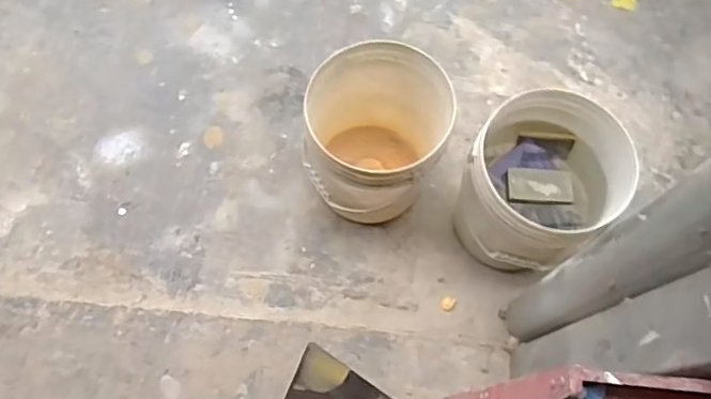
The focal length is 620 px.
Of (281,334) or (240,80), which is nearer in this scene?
(281,334)

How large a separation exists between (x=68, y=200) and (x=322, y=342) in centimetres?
72.6

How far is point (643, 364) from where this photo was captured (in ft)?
2.561

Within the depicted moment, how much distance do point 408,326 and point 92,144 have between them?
93.0cm

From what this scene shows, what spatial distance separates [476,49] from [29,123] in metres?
1.202

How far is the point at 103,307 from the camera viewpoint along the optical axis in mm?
1425

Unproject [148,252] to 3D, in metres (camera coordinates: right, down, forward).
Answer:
(-0.501, 0.129, 1.471)

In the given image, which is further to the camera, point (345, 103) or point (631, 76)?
point (631, 76)

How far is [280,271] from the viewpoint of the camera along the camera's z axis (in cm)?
147.2

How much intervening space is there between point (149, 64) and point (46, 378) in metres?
0.828

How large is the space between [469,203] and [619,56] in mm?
696

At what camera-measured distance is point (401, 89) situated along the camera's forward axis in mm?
1380

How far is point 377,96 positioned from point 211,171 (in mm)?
463

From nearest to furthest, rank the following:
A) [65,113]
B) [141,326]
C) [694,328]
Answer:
1. [694,328]
2. [141,326]
3. [65,113]

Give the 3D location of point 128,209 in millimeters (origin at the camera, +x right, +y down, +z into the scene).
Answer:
(-561, 24, 1504)

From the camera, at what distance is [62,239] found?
148.5 cm

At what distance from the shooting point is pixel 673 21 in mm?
1690

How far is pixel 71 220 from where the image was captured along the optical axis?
1.498 meters

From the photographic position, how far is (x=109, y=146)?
1.559m

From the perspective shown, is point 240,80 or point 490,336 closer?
point 490,336

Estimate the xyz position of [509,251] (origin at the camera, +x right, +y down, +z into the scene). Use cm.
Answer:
(31.8, 10.8, 130.6)

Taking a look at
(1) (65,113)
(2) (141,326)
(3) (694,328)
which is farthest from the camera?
(1) (65,113)

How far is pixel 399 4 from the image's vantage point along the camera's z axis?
66.94 inches
